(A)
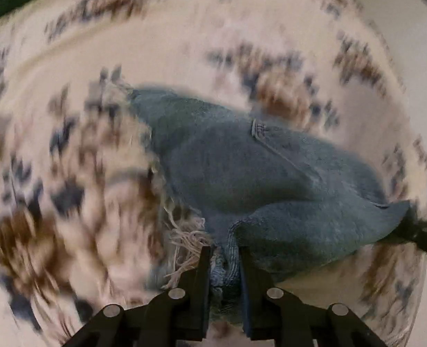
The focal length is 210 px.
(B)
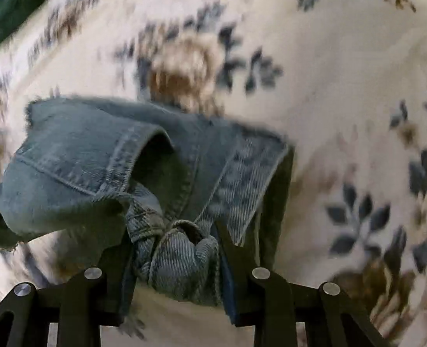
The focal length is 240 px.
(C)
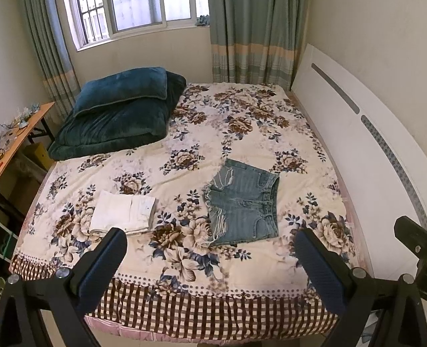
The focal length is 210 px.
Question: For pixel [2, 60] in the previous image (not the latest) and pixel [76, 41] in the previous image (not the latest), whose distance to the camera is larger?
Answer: pixel [2, 60] in the previous image (not the latest)

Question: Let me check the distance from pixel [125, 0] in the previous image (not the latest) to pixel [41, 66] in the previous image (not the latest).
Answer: ~263 mm

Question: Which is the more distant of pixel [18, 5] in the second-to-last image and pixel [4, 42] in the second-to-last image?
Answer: pixel [4, 42] in the second-to-last image

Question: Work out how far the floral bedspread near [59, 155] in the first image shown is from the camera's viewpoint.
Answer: ~207 mm

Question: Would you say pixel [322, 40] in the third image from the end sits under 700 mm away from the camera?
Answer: yes

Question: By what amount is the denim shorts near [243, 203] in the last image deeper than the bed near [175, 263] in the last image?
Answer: ~169 mm

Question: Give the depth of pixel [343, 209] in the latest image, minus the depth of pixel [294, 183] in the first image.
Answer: 696 mm

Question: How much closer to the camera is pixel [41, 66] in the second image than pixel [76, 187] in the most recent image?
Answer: 544 mm

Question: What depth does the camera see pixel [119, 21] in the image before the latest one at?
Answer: ~318 mm

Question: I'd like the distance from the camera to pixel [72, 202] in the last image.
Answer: ~883 mm

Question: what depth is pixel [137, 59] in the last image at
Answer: ~1616 mm

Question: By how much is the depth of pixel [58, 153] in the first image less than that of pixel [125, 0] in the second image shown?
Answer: 109 mm

